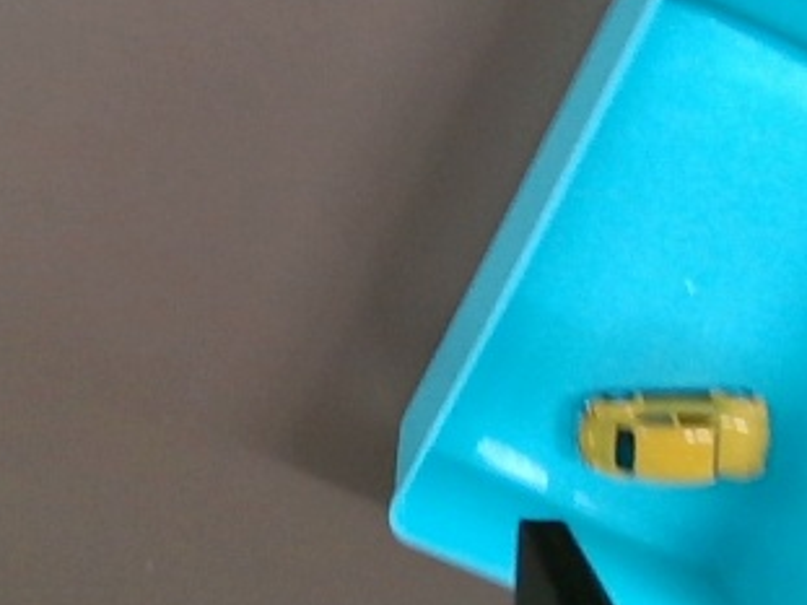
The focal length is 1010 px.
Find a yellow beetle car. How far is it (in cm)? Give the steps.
Position in the image: (657, 437)
Edge pixels: (579, 437), (769, 437)
Apparent size = 769 - 579 = 190 px
Physical size ~ 10.1 cm
Depth = focal length * physical size / apparent size = 1010 * 10.1 / 190 = 53.7 cm
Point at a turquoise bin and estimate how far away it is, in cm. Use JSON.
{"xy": [790, 198], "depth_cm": 55.6}
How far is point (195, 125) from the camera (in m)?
0.56
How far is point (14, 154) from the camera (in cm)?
57.0
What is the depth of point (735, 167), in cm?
55.5
